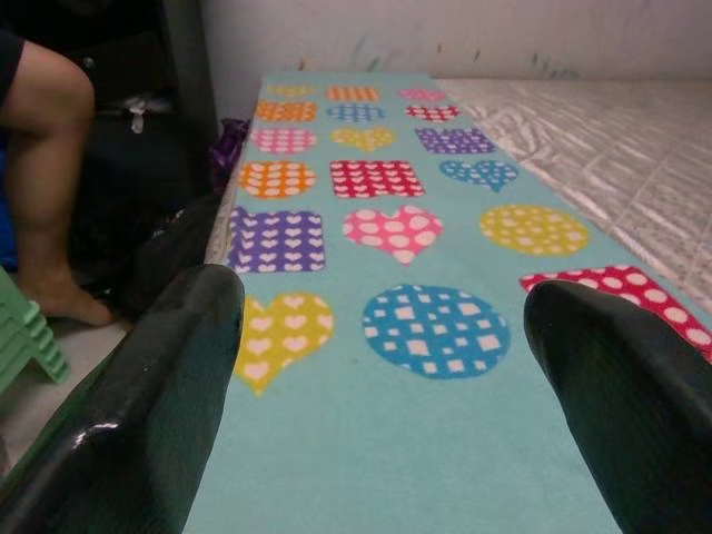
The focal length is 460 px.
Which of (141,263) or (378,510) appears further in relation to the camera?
(141,263)

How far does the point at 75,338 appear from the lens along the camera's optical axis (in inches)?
37.57

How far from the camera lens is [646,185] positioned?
0.71 metres

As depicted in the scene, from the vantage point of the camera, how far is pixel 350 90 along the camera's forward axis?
115.2cm

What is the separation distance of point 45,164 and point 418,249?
70.7cm

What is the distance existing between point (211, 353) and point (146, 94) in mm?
1077

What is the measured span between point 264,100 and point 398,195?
0.54 metres

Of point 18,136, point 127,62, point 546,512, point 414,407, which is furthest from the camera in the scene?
point 127,62

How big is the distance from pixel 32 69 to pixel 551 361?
0.94m

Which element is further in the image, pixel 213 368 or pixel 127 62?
pixel 127 62

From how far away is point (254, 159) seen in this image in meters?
0.75

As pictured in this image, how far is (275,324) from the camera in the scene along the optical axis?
41.3 cm

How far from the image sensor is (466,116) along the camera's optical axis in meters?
1.02

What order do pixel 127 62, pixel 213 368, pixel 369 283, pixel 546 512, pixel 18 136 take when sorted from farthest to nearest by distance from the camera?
pixel 127 62
pixel 18 136
pixel 369 283
pixel 546 512
pixel 213 368

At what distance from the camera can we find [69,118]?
0.80m

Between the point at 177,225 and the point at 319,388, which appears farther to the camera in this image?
the point at 177,225

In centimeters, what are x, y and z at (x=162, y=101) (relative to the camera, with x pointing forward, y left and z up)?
(100.1, 44.1, 36.7)

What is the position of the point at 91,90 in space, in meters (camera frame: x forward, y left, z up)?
(0.811, 0.486, 0.318)

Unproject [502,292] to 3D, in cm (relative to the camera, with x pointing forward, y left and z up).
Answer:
(46.5, -14.6, -2.6)

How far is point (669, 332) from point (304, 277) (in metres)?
0.42

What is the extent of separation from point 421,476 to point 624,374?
0.815ft

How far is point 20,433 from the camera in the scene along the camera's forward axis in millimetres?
773

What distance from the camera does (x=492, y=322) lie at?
1.383ft
